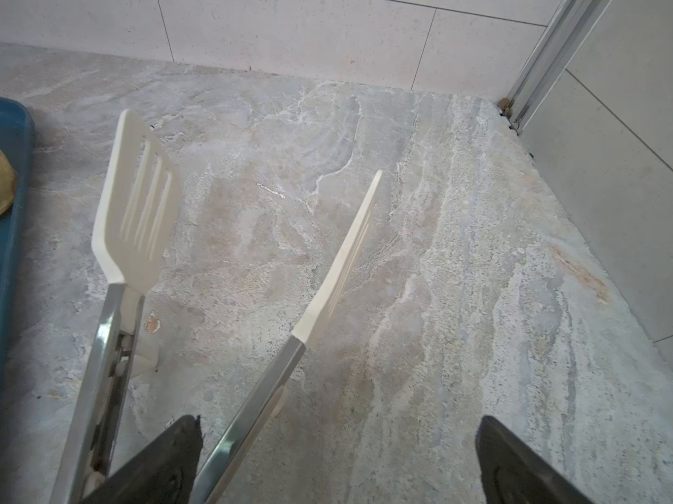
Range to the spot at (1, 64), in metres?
It's about 0.286 metres away.
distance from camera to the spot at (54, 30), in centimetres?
Depth: 33.3 centimetres.
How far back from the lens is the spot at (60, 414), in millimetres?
128 millimetres or so.
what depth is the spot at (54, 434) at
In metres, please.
Somewhere near 0.123 metres.
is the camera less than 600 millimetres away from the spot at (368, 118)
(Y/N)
Y
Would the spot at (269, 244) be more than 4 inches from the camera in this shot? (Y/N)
Y
